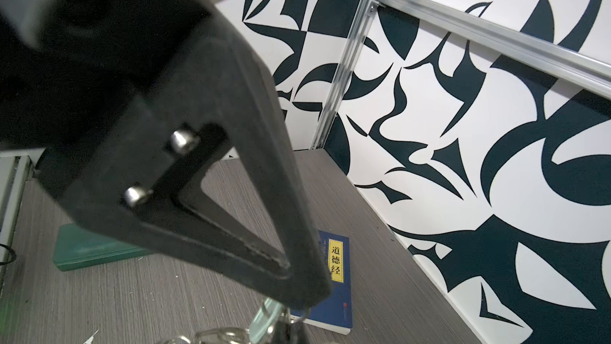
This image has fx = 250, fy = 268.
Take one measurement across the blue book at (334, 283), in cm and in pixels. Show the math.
True size: about 18.4 cm
Edges: (327, 329), (342, 236)
Apparent size = sqrt((342 - 327)^2 + (329 - 236)^2) = 94 px
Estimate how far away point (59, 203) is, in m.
0.070
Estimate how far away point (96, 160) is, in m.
0.065
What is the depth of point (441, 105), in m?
0.519
